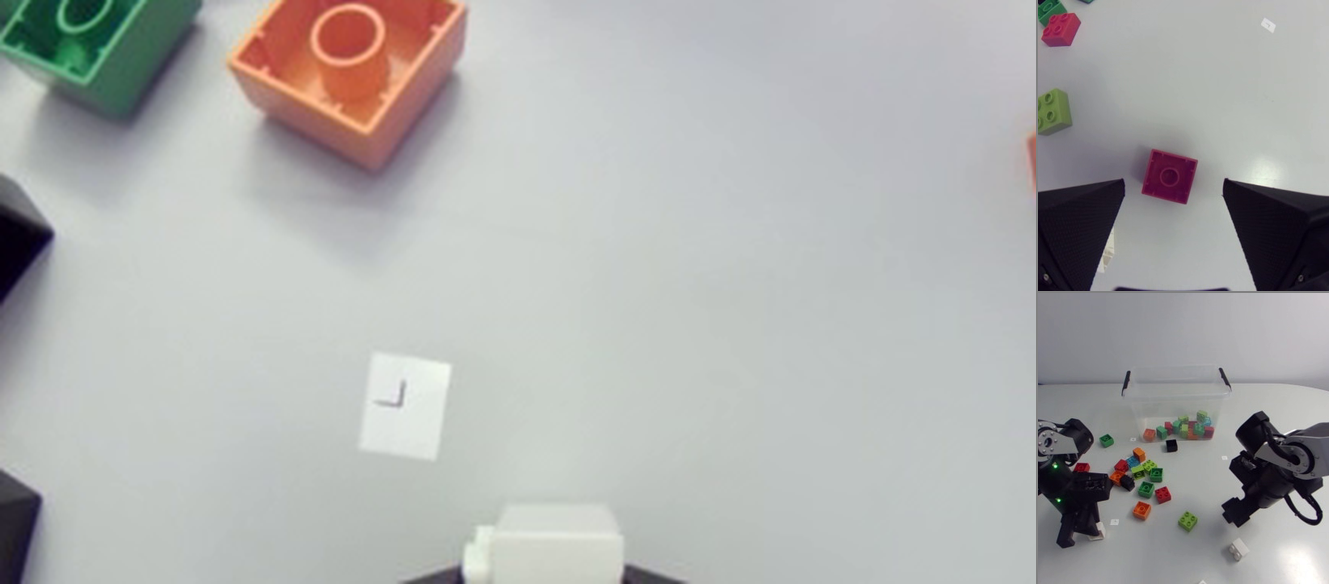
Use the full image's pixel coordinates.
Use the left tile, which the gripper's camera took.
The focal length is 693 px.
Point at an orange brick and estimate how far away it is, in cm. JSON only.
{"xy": [349, 53], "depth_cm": 11.6}
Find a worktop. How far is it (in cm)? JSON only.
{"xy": [815, 358], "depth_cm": 14.1}
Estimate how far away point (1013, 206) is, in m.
0.15
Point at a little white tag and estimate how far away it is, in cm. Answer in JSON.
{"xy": [401, 405], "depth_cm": 12.8}
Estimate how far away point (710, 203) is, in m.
0.14
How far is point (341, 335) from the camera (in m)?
0.13
